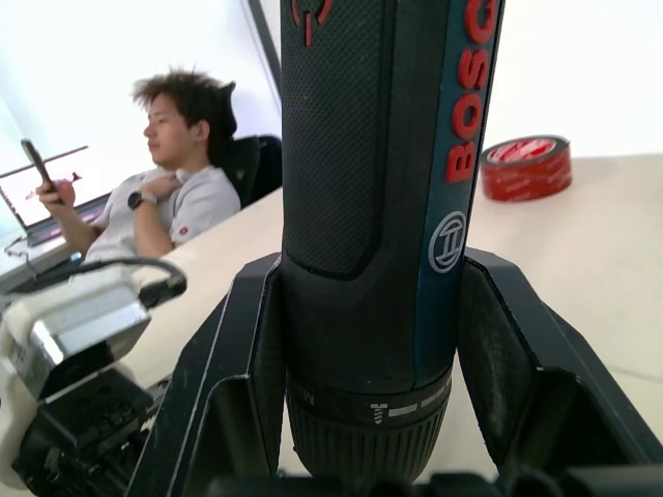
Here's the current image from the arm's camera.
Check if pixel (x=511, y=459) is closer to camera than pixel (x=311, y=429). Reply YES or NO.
YES
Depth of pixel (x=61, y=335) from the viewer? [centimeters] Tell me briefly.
Approximately 14.0 centimetres.
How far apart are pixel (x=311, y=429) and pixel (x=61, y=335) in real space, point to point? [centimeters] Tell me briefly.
My estimate is 10.4 centimetres.
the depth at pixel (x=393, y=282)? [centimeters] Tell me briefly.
About 6.8 centimetres from the camera.
